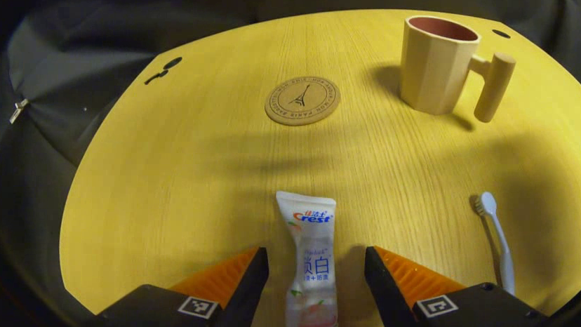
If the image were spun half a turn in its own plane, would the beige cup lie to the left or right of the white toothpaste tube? left
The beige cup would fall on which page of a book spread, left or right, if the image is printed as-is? right
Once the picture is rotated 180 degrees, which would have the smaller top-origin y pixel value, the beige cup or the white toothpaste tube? the white toothpaste tube
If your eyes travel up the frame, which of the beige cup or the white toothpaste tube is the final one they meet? the beige cup
